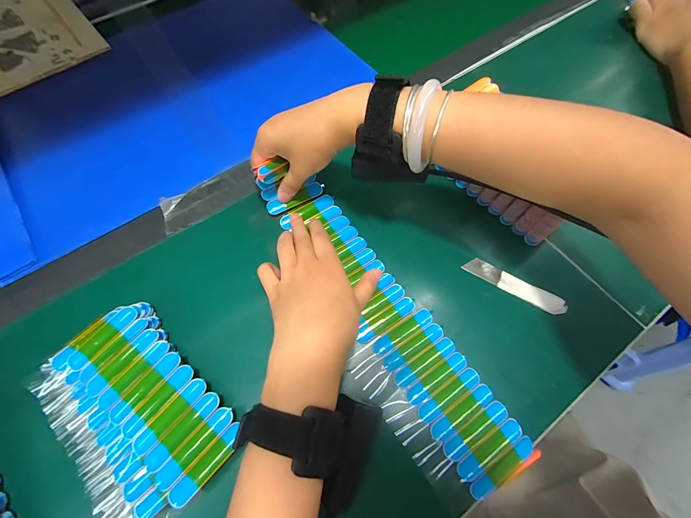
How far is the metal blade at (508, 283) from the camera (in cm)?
30.7
